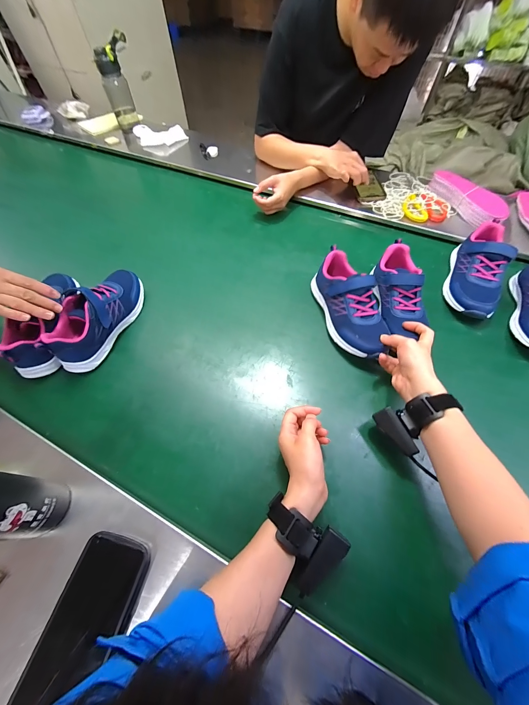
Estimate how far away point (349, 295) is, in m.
0.444
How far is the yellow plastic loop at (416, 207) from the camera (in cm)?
66.5
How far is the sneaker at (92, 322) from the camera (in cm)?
48.8
